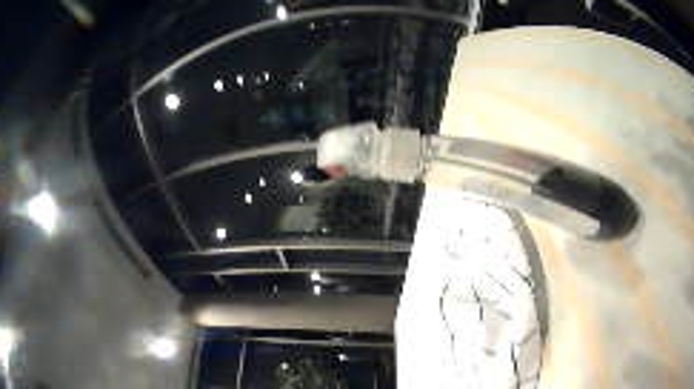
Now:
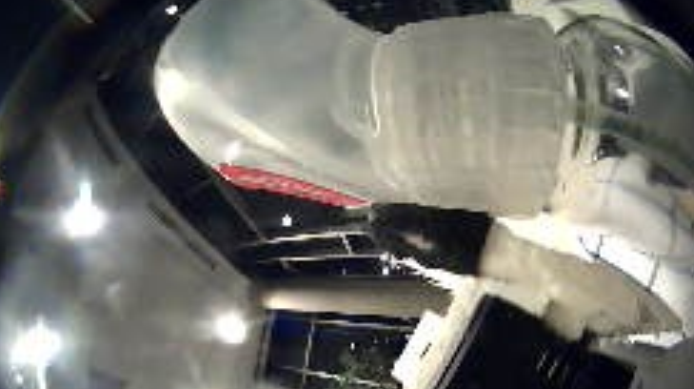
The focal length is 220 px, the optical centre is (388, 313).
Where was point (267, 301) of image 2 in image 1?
[198, 318]
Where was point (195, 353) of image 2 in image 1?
[130, 371]
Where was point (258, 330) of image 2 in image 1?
[189, 349]
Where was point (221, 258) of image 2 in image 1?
[153, 267]
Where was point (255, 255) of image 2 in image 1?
[188, 267]
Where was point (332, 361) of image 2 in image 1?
[266, 379]
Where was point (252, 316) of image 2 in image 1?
[184, 333]
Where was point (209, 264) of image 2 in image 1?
[142, 273]
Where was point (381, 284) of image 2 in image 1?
[312, 301]
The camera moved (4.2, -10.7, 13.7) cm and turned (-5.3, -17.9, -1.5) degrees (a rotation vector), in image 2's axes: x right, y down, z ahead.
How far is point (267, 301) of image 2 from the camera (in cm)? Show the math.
Same point in image 1: (198, 318)
Lens distortion: too large to triangulate
Estimated depth ~ 358.0 cm
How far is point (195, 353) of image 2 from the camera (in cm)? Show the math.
Same point in image 1: (130, 371)
Lens distortion: too large to triangulate
Estimated depth ~ 267.5 cm
